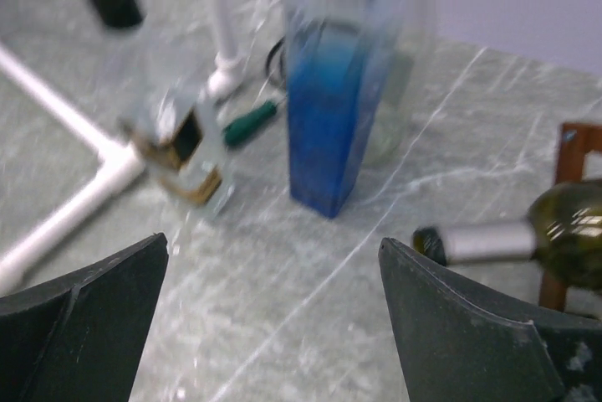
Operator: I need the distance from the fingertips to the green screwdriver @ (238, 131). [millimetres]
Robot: 320
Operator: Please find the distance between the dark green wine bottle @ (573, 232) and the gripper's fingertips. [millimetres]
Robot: 199
